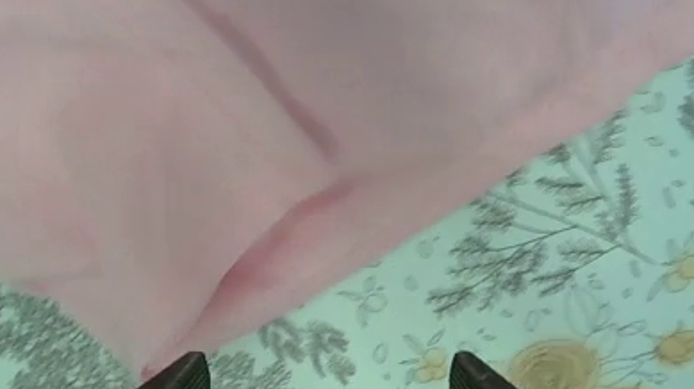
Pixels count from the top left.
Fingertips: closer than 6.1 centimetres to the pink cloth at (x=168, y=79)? No.
